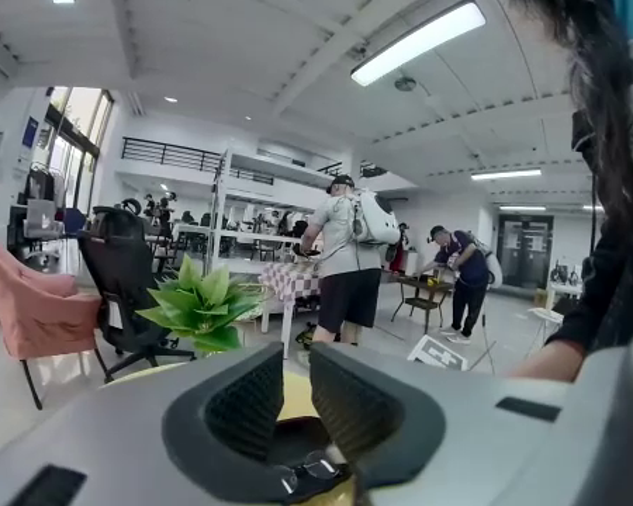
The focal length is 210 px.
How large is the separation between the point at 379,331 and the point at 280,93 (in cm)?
333.0

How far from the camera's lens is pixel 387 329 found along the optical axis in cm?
270.8

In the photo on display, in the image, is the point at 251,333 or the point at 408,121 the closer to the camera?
the point at 251,333

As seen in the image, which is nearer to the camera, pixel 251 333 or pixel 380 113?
pixel 251 333

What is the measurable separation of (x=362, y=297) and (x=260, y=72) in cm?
261.2

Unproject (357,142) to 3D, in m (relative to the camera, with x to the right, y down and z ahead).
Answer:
(0.755, -1.921, 3.448)

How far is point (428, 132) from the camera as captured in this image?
2758 mm

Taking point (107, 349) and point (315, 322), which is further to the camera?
point (315, 322)

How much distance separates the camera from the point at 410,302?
2876 mm

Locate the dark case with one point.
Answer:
(293,446)

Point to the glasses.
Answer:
(311, 471)

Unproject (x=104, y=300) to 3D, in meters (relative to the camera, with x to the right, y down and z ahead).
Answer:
(-1.160, 0.284, 0.846)

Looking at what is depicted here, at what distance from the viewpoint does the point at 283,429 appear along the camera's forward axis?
0.976 feet

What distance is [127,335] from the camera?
2.810ft

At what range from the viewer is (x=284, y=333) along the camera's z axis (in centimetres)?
169.6

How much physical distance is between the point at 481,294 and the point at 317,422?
3081 millimetres

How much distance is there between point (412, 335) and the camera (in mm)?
2590

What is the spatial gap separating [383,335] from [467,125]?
2941 millimetres

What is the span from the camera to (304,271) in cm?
179.9
